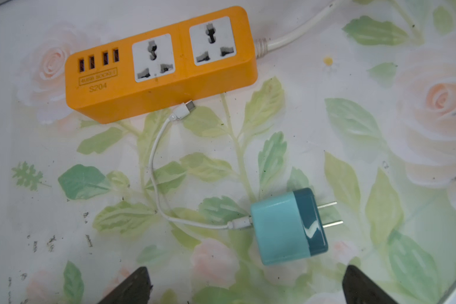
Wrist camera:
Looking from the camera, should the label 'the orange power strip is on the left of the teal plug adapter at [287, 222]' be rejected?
no

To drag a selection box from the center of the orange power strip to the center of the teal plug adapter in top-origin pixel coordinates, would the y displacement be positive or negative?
positive

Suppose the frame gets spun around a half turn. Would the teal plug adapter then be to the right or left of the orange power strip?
left

